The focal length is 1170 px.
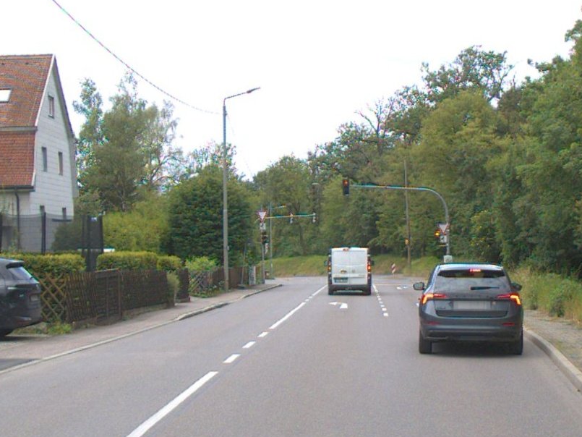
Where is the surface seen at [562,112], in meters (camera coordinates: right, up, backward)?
(11.75, 4.37, -50.32)

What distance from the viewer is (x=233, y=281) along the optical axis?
59.0 meters

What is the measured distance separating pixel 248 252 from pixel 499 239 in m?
18.6

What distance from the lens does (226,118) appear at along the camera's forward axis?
182ft

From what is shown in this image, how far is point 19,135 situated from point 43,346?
1510 inches

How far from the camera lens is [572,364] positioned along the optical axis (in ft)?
54.9

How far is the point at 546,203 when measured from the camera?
177 feet

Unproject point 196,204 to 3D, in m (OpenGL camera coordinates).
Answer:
(-4.87, 0.69, -60.45)

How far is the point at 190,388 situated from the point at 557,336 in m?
10.3

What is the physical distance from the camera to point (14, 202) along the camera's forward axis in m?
59.6

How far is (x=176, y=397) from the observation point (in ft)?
45.3

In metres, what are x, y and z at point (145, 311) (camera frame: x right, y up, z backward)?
(-4.38, -2.67, -35.33)

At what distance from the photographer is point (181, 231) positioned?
6043 centimetres

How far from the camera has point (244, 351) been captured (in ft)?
68.0

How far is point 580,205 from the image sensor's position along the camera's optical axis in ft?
144
